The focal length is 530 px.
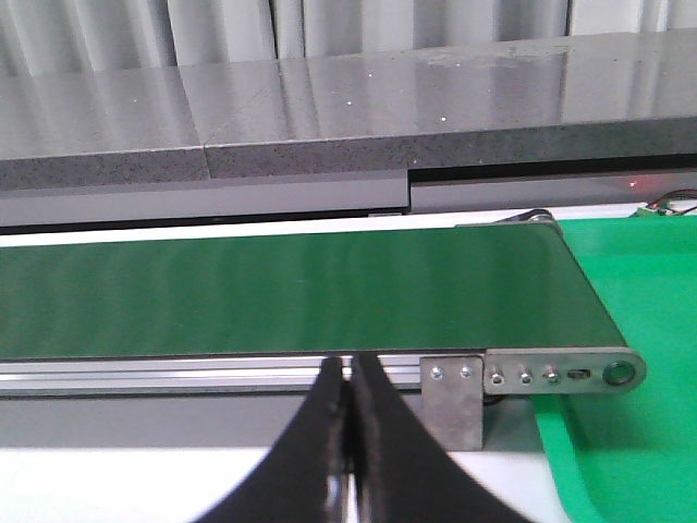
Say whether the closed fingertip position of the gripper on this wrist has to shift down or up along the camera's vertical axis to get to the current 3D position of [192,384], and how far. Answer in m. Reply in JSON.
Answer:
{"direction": "down", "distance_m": 0.047}

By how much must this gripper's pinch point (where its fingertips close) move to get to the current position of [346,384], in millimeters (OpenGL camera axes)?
(-2, 7, 18)

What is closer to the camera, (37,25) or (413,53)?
(413,53)

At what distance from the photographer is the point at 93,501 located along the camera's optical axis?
1.011 ft

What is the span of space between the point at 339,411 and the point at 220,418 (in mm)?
295

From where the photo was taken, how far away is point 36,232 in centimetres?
67.7

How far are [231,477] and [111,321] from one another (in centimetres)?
12.6

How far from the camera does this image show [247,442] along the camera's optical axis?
0.337 metres

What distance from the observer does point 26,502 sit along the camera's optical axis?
1.018 ft

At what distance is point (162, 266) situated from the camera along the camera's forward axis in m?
0.408

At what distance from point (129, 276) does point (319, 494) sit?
0.370 meters

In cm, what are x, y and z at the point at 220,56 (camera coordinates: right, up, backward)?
(-29.5, 43.3, -119.8)

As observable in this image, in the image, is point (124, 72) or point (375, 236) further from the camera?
point (124, 72)

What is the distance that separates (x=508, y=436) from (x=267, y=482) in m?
0.287

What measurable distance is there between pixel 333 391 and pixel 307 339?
0.220 metres

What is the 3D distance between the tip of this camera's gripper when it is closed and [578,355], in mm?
201

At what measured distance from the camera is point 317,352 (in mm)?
301

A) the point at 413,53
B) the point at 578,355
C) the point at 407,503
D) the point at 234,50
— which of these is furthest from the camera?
the point at 234,50

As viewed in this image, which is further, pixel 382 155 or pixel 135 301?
pixel 382 155

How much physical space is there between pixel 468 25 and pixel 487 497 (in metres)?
1.191

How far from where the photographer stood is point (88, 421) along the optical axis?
366mm

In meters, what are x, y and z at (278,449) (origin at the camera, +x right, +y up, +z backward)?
(-0.011, -0.029, -0.079)

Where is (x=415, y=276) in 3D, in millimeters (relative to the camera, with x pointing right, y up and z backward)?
(43, -18, -362)

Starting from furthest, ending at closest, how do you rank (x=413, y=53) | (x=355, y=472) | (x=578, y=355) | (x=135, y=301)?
(x=413, y=53)
(x=135, y=301)
(x=578, y=355)
(x=355, y=472)

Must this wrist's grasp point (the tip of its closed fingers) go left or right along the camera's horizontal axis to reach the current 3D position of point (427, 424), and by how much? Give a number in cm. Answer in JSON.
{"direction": "right", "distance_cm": 4.3}

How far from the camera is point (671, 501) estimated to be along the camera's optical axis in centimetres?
27.3

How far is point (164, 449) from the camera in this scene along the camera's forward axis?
0.338 meters
